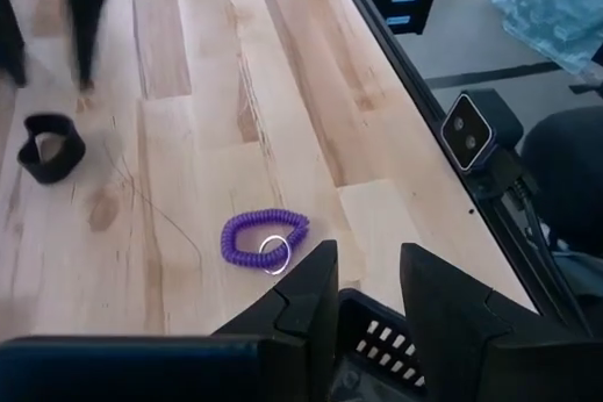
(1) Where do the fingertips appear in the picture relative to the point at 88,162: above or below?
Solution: below
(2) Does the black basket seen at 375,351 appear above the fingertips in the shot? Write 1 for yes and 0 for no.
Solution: 0
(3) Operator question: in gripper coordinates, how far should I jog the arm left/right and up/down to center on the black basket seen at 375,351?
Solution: right by 0.011 meters and down by 0.083 meters
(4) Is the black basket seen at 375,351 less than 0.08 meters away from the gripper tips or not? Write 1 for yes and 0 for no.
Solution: 0
